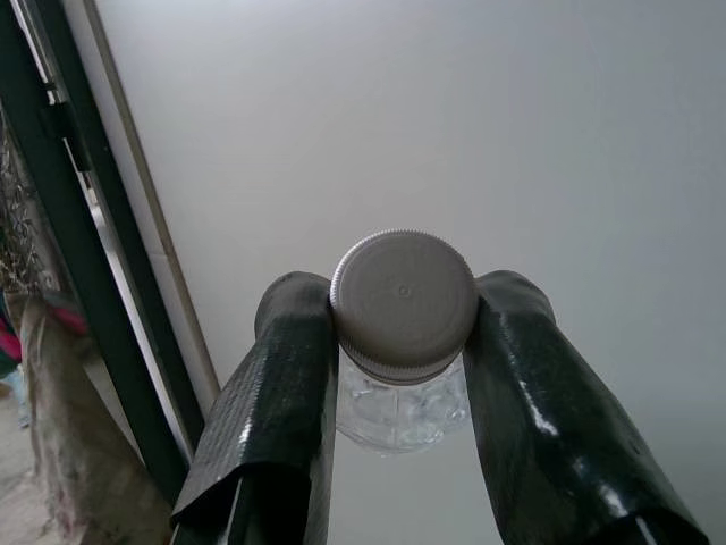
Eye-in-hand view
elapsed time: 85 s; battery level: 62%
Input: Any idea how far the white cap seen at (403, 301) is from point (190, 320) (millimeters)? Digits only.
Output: 628
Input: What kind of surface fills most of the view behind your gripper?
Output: A plain, smooth, pale grey-white surface.
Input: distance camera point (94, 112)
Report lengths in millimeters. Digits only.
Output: 601
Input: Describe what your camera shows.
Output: Two dark, shiny gripper fingers hold the grey-white cap of a clear bottle in front of a pale surface, with a dark green frame and some cloth-like material on the left.
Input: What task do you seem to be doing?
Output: I seem to be gripping or turning the cap of a clear bottle.
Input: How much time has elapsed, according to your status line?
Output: The elapsed time is 85 s.
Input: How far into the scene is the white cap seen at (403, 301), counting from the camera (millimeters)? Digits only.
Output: 87
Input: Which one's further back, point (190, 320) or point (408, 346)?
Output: point (190, 320)
